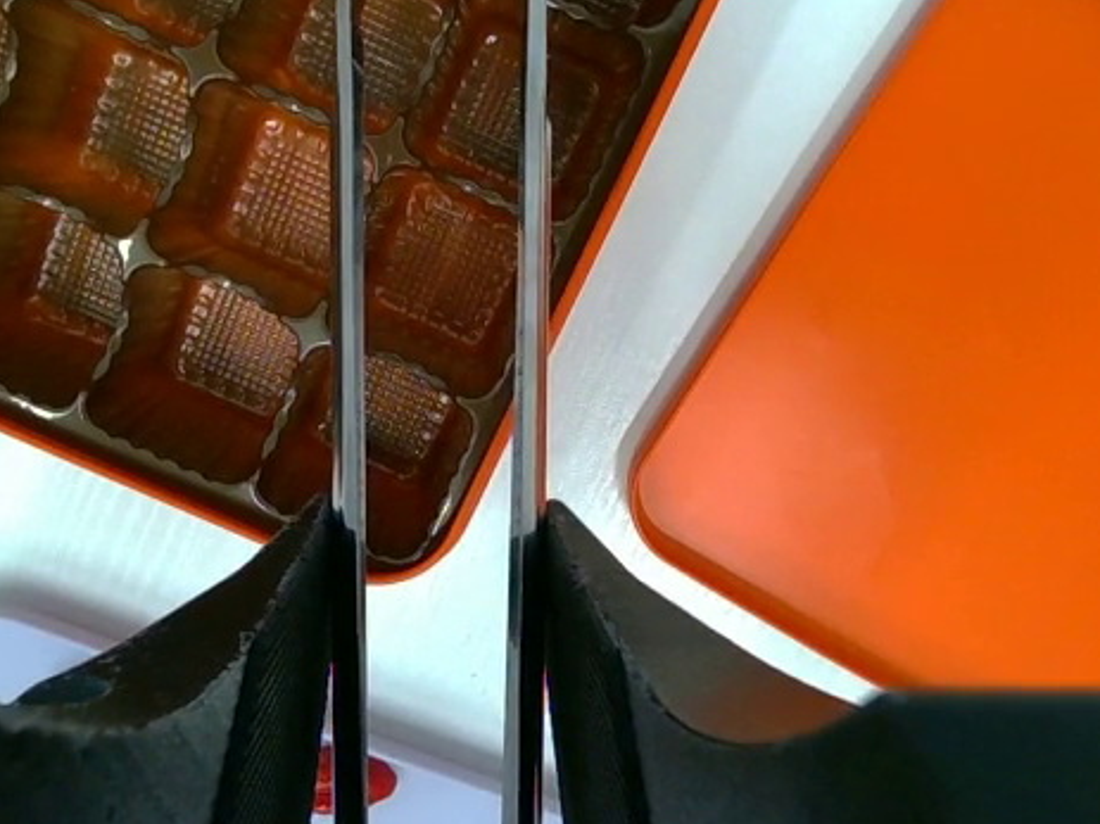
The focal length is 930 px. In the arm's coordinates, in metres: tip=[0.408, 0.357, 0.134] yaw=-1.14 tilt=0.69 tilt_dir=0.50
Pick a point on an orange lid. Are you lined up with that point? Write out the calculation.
Orange lid: at (934, 452)
Going straight down, the gripper lands at: (457, 437)
Gap right in the picture ≈ 0.131 m
Gap up in the picture ≈ -0.013 m
Picture right, in the arm's axes = (cos(yaw), sin(yaw)) = (cos(-1.14), sin(-1.14)) = (0.418, -0.909)
Picture up, in the arm's axes = (-sin(yaw), cos(yaw)) = (0.909, 0.418)
Move = gap right * picture right + gap up * picture up = 0.131 * (0.418, -0.909) + (-0.013) * (0.909, 0.418) = (0.043, -0.125) m
Target = tip + move = (0.408, 0.357) + (0.043, -0.125) = (0.451, 0.232) m
Length of the move = sqrt(0.043^2 + (-0.125)^2) = 0.132 m
Lined up (within 0.02 m)? 0.132 >= 0.02, so no
